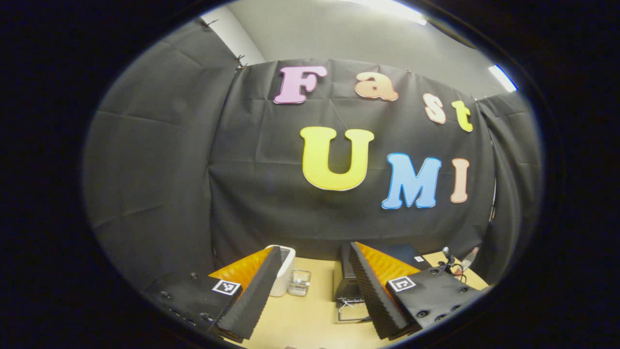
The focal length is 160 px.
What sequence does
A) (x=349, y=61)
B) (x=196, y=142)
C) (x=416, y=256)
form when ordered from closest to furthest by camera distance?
1. (x=416, y=256)
2. (x=196, y=142)
3. (x=349, y=61)

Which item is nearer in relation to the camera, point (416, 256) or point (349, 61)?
point (416, 256)

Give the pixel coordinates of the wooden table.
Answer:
(310, 320)

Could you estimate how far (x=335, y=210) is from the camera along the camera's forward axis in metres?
0.70

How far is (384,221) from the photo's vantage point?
2.245ft

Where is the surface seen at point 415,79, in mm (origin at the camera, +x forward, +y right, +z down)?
(628, 679, -710)

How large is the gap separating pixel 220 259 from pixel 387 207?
1.10m

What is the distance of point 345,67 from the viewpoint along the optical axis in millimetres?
696

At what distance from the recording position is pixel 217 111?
68.5 cm

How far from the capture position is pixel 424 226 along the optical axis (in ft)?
2.12

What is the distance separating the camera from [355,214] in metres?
0.70

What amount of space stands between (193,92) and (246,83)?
0.37 m

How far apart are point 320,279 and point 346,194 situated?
47.4 cm

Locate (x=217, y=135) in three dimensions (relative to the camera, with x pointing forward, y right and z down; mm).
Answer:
(719, -513, -255)

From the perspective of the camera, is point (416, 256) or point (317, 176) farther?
point (317, 176)

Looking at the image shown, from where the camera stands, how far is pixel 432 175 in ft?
2.12

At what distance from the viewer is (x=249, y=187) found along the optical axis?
28.83 inches

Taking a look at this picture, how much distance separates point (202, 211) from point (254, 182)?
1.091 ft
